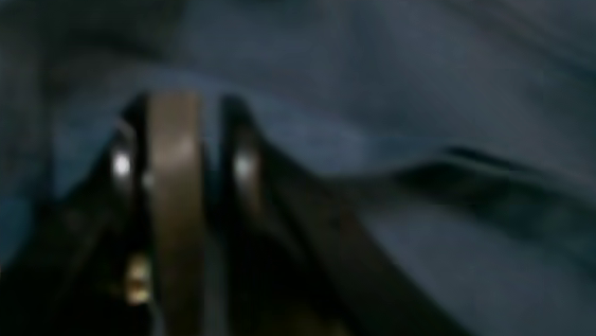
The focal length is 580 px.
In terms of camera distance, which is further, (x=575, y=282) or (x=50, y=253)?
(x=575, y=282)

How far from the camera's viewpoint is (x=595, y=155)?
14.7 cm

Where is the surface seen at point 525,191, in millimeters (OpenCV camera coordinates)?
(51, 6, 144)

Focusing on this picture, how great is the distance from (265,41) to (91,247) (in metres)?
0.066

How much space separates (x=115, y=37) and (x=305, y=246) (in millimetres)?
62

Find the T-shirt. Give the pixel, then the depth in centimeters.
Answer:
(480, 11), 13.4 centimeters

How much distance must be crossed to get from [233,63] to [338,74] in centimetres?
2.3

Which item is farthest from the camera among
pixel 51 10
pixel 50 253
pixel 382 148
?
pixel 382 148

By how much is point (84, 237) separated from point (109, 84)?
1.98 inches

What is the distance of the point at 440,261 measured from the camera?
0.479 ft

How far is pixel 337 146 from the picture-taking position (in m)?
0.130

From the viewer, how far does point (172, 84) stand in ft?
0.400

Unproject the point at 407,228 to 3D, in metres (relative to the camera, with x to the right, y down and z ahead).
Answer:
(0.024, 0.014, 0.141)

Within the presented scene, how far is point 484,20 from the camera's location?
0.442ft

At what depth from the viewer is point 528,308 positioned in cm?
15.4

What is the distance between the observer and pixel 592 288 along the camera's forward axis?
156mm

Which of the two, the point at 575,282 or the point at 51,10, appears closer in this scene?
the point at 51,10

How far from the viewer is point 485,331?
0.499 feet
